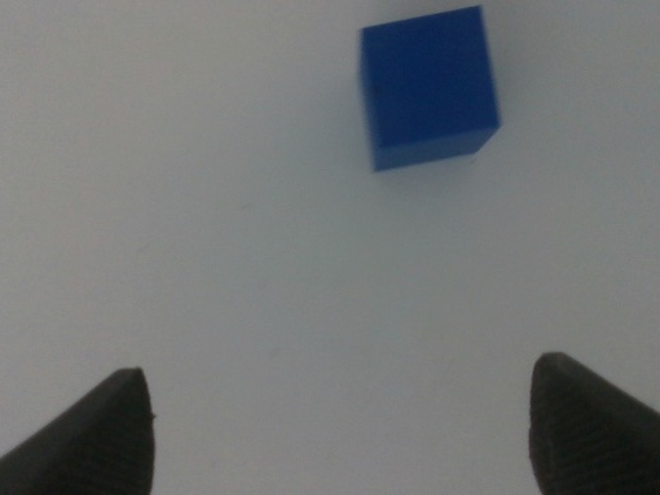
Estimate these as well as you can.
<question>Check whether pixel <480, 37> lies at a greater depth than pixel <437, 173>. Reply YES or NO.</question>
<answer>NO</answer>
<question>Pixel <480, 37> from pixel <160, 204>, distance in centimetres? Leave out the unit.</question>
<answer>16.4</answer>
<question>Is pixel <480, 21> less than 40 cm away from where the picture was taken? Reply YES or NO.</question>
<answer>YES</answer>
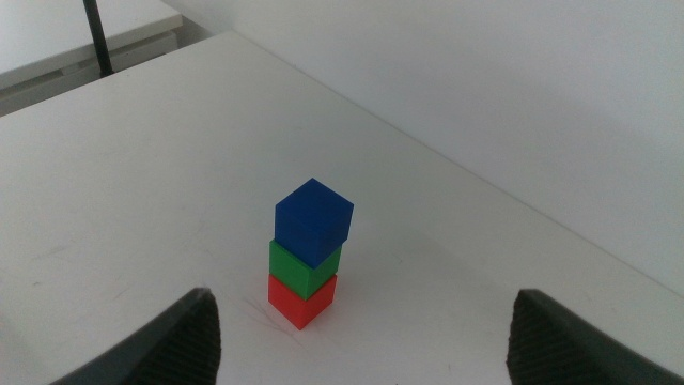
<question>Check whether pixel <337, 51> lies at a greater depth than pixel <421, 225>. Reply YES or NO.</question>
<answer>YES</answer>
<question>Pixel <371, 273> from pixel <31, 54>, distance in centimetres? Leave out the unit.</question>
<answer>64.6</answer>
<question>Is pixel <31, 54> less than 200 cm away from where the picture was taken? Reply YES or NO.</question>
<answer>YES</answer>
